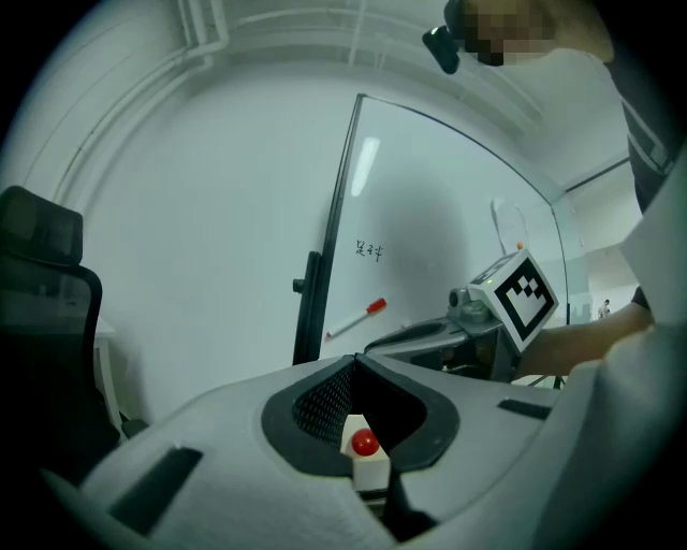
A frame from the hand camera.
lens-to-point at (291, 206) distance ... 271 millimetres.
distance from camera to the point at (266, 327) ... 236 millimetres.
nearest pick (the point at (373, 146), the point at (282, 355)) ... The point at (282, 355).
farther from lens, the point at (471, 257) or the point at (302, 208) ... The point at (471, 257).
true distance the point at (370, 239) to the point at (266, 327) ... 230 millimetres.
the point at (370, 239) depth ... 283 millimetres.
